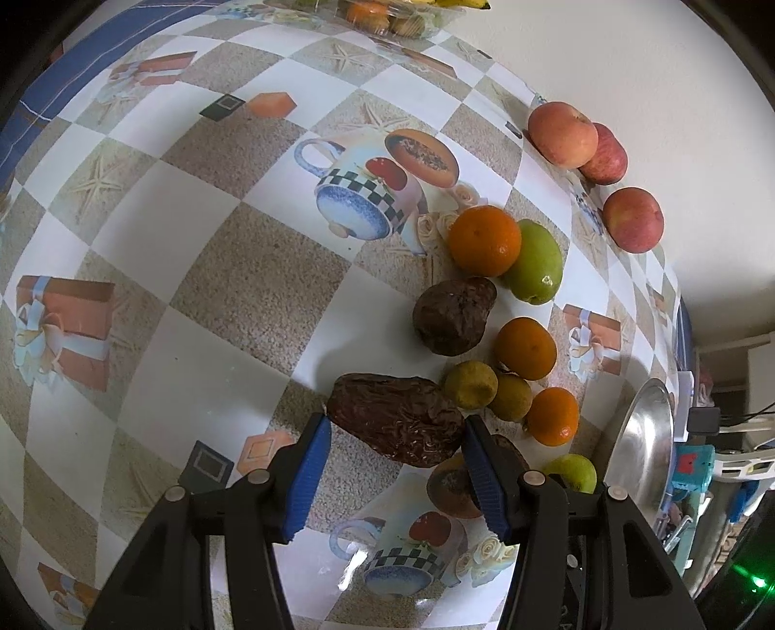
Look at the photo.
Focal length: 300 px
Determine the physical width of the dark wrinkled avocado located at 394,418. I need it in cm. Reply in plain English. A grasp on the dark wrinkled avocado located at 394,418 requires a jaw opening of about 3.3 cm.
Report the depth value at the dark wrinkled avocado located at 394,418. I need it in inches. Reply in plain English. The distance from the camera to the dark wrinkled avocado located at 394,418 is 4.2 in.
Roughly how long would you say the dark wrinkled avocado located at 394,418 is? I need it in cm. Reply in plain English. The estimate for the length of the dark wrinkled avocado located at 394,418 is 5.5 cm.
